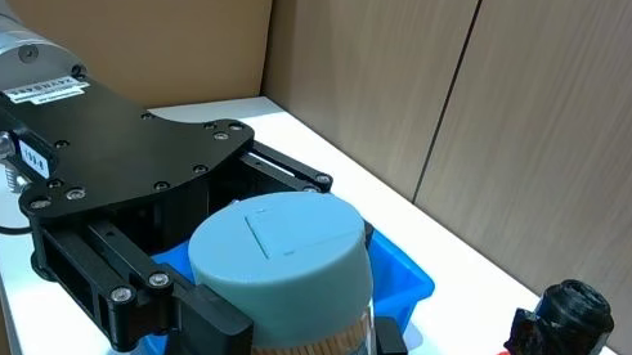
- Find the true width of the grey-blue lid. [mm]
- approximately 49 mm
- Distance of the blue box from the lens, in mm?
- approximately 467 mm
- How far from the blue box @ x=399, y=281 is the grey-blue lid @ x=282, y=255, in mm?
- approximately 368 mm
